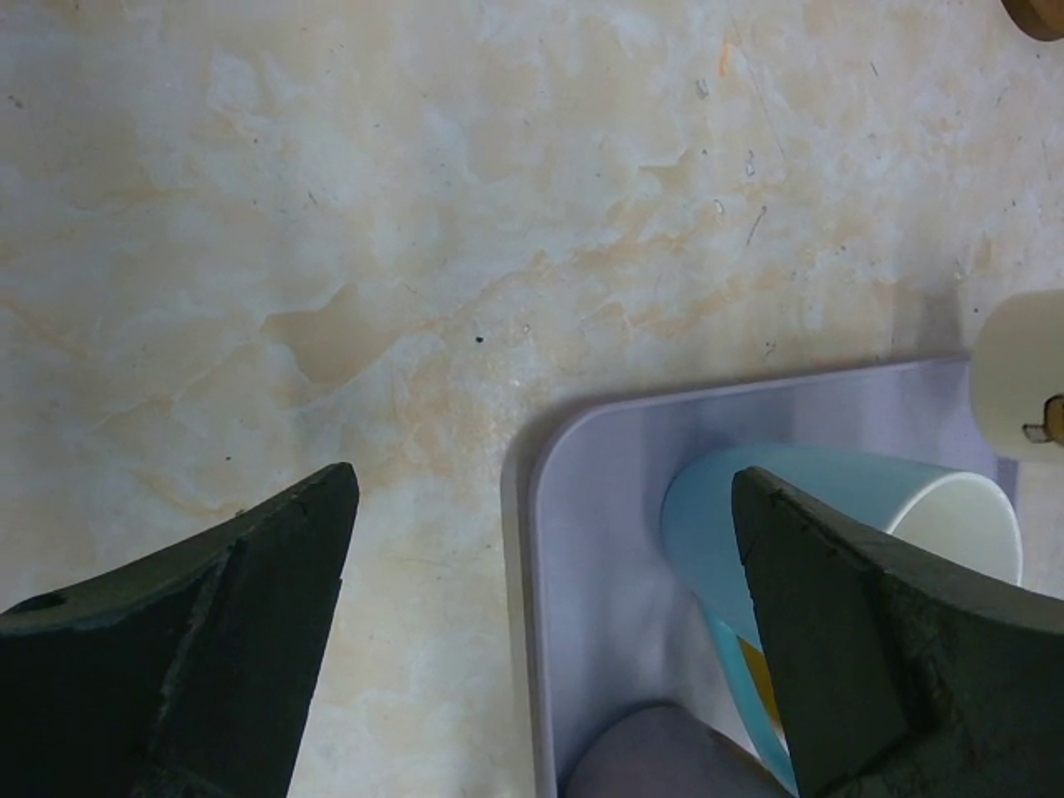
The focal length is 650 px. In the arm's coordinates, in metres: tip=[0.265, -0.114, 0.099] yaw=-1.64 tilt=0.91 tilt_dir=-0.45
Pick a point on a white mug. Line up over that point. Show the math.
White mug: pixel (1018, 361)
Where the gripper would land: (440, 443)
Gap right in the picture ≈ 0.236 m
Gap up in the picture ≈ 0.027 m
Picture right, in the arm's axes = (cos(yaw), sin(yaw)) = (cos(-1.64), sin(-1.64)) = (-0.069, -0.998)
Picture up, in the arm's axes = (-sin(yaw), cos(yaw)) = (0.998, -0.069)
Move = gap right × picture right + gap up × picture up = 0.236 × (-0.069, -0.998) + 0.027 × (0.998, -0.069) = (0.011, -0.237) m
New position = tip + move = (0.265, -0.114) + (0.011, -0.237) = (0.276, -0.351) m
Distance to move = √(0.011² + (-0.237)²) = 0.237 m
Already lined up (within 0.02 m)? 0.237 ≥ 0.02, so no
